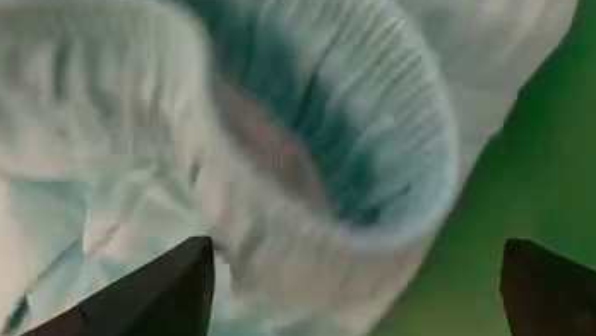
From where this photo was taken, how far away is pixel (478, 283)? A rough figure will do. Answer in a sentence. I'd estimate 134mm.
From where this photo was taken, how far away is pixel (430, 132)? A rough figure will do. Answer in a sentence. I'd estimate 119mm.
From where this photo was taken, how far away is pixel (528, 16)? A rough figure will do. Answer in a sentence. I'd estimate 114mm.
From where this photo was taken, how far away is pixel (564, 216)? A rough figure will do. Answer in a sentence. I'd estimate 123mm.
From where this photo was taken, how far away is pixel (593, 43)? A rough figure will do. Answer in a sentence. I'd estimate 118mm.
